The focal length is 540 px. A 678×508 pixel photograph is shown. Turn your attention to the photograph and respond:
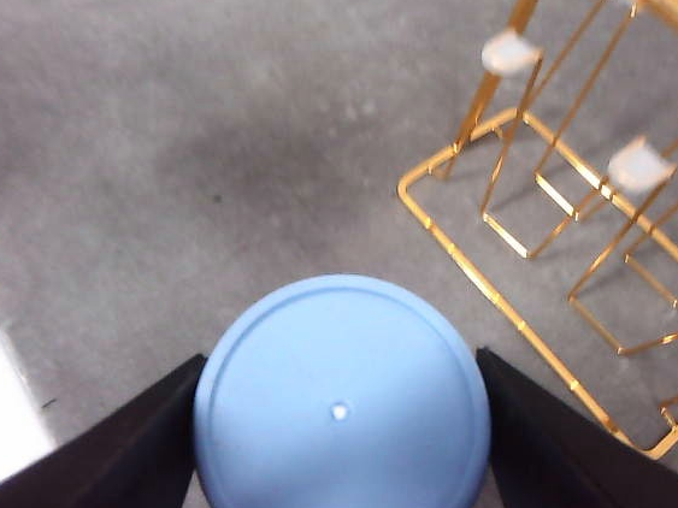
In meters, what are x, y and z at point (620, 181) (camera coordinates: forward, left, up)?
(0.219, -0.113, 0.029)

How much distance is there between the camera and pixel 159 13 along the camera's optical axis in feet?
1.46

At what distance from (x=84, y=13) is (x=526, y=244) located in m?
0.39

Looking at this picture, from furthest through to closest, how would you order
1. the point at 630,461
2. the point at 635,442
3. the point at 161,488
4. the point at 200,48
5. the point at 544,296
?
the point at 200,48 → the point at 544,296 → the point at 635,442 → the point at 161,488 → the point at 630,461

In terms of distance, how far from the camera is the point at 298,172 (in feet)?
1.26

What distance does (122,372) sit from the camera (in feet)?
1.04

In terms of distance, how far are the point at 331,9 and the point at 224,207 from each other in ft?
0.69

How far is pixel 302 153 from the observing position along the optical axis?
392 mm

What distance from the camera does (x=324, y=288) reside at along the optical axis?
0.374 feet

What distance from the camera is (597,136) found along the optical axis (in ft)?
1.36

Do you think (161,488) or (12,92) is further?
(12,92)

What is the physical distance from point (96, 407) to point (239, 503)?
246 mm

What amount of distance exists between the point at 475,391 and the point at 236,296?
0.26 meters

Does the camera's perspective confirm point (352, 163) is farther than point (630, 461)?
Yes

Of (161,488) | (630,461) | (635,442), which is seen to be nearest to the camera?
(630,461)

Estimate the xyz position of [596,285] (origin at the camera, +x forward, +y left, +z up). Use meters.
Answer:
(0.359, -0.169, -0.021)

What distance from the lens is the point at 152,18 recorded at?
0.44m

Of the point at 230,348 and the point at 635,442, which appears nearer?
the point at 230,348

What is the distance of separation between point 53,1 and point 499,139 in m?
0.38

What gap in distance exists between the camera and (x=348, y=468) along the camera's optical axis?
99 mm

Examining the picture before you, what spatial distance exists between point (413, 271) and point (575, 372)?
0.376ft

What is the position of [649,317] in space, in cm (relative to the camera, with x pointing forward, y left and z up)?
(35.2, -20.0, -4.1)

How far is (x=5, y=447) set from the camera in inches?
11.71
